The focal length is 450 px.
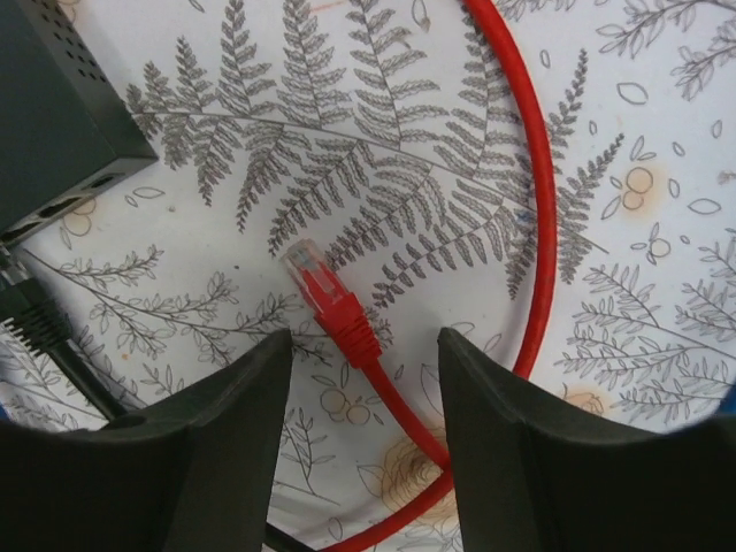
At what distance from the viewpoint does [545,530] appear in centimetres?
6.4

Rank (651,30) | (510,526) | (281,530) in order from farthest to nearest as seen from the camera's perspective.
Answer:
(281,530), (651,30), (510,526)

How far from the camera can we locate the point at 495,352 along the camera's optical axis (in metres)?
0.16

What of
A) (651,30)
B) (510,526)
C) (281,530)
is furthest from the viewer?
(281,530)

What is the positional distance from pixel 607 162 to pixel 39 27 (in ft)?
0.53

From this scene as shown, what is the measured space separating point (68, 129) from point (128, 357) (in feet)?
0.25

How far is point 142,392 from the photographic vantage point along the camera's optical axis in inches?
6.16

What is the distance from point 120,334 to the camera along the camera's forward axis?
0.496 ft

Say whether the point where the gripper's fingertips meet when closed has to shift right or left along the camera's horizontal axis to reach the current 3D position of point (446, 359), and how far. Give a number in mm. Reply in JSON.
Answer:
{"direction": "right", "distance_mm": 25}

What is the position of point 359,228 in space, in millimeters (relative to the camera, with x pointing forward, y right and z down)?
(145, -3, -17)

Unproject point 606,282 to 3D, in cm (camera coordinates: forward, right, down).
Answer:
(15.2, 8.1, 0.0)

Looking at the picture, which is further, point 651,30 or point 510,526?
point 651,30

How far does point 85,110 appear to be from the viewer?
4.37 inches

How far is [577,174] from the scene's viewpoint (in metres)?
0.14

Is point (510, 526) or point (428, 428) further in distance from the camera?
point (428, 428)

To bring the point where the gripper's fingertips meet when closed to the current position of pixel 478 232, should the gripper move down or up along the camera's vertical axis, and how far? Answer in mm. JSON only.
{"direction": "up", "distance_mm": 35}

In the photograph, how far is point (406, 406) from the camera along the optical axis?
15.0 cm

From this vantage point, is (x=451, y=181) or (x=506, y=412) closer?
(x=506, y=412)

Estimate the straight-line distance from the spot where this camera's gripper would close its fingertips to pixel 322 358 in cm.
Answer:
1.7

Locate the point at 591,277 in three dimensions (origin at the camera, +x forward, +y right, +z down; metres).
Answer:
(0.151, 0.075, -0.001)

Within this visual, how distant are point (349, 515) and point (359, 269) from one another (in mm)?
96

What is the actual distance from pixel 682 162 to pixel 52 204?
7.39 inches

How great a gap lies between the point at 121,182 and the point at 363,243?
0.08 m

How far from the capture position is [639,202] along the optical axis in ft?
0.48

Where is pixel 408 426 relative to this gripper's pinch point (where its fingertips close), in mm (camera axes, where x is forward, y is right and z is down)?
(2, 15, 29)

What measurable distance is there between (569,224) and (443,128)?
2.05 inches

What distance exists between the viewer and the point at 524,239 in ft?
0.48
